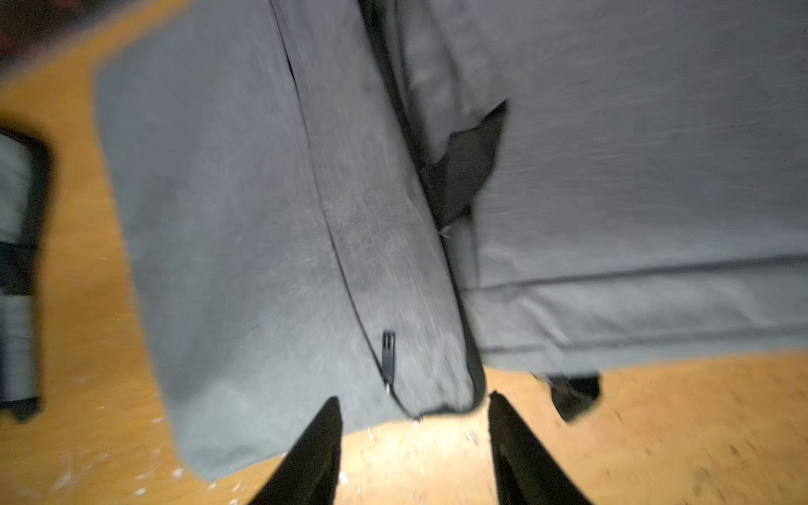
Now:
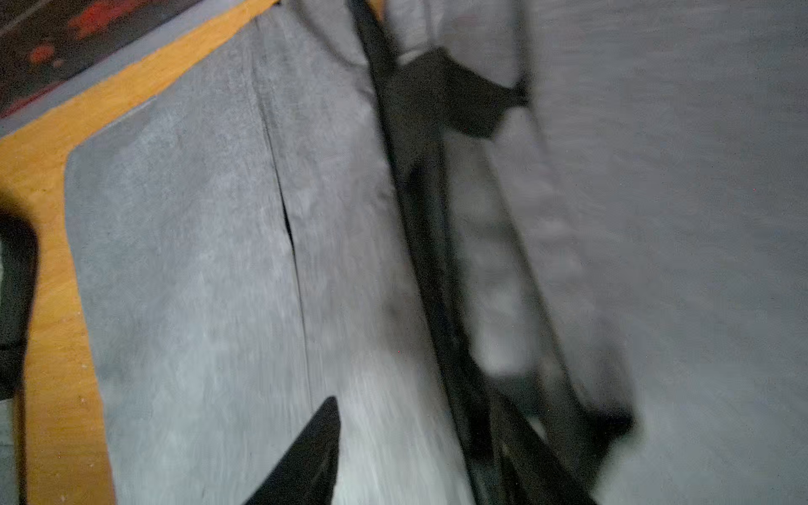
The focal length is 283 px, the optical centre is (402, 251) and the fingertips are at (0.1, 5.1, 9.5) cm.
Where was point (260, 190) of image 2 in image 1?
[268, 52]
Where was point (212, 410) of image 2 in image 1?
[233, 221]
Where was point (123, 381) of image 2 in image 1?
[151, 227]
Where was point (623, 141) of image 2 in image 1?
out of view
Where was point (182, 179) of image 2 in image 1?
[203, 60]
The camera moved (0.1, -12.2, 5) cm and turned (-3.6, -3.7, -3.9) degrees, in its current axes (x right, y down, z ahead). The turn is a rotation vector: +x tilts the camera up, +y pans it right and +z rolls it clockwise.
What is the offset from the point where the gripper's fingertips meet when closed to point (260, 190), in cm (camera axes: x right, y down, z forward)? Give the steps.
Same point in image 1: (268, 52)
Lens distortion: small, but non-square pixels can throw off triangulation
Depth by eye ≈ 15.1 cm
Right of the camera ≈ -7.6 cm
Down from the camera ≈ -3.0 cm
From the fingertips = (right, down, depth) - fingertips = (-7.6, -3.0, 15.1) - (0.1, 5.1, 9.5) = (-7.7, -8.1, 5.6) cm
Would the fingertips close on that exact spot? no
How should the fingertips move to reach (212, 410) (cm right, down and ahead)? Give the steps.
Same point in image 1: (233, 221)
Lens distortion: small
With the camera's turn undone = (233, 221) rotated by (3.6, 3.7, 3.9) degrees = (258, 194)
Shift in y = 194 - 410 = -216 px
Pixels from centre = 194 - 251 = -57 px
Depth = (focal length * move down - pixels from centre * move ahead) / shift = (283 * (-12.2) - (-57) * 5) / (-216) = (-3452.6 - (-285)) / (-216) = -3167.6 / (-216) = 14.7 cm
Right of the camera ≈ -9.9 cm
Down from the camera ≈ 7.7 cm
From the fingertips = (right, down, depth) - fingertips = (-9.9, 7.7, 14.7) - (0.1, 5.1, 9.5) = (-10.0, 2.6, 5.2) cm
Would the fingertips close on that exact spot? no
